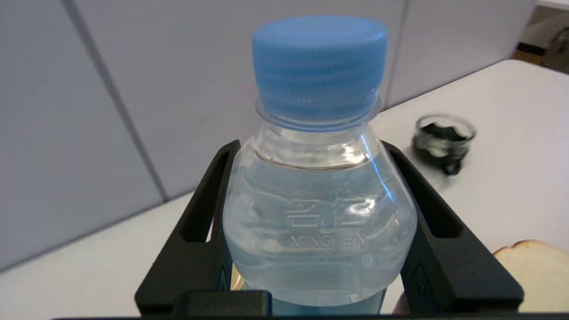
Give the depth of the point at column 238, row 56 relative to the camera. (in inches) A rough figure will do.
The depth is 13 inches.
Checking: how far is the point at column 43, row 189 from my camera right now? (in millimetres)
About 296 millimetres from the camera.
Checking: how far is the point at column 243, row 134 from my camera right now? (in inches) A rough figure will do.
Somewhere near 16 inches.
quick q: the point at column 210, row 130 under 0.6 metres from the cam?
Yes
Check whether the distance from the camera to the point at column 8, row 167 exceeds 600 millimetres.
No
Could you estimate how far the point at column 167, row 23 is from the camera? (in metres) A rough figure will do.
Maybe 0.27 metres.
